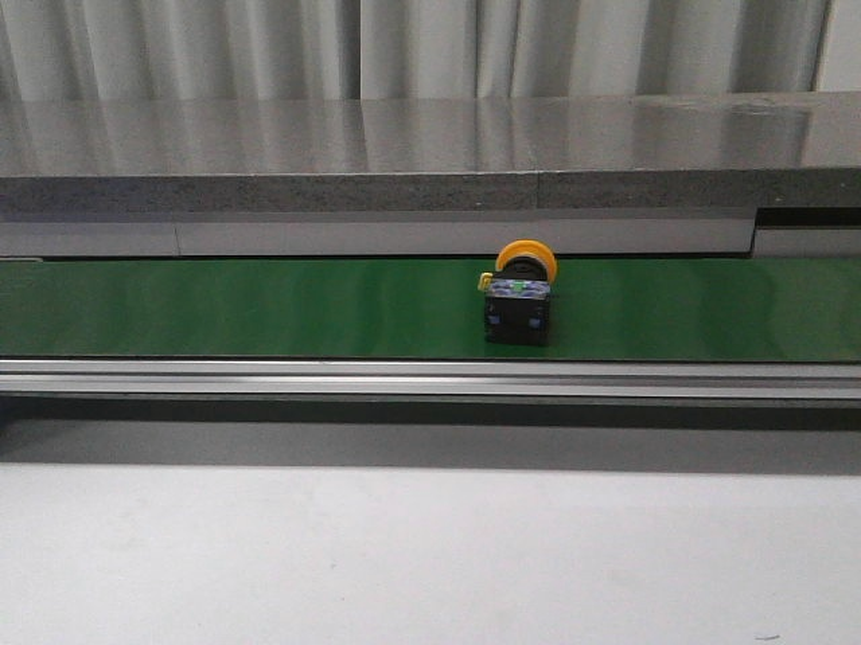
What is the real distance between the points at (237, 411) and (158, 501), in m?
0.09
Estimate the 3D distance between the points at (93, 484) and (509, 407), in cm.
24.9
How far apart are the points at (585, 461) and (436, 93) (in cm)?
98.2
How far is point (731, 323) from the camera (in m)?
0.38
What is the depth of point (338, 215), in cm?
68.4
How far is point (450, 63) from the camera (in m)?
1.20
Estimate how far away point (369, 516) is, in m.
0.34
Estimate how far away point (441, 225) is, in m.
0.69
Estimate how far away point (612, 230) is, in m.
0.68
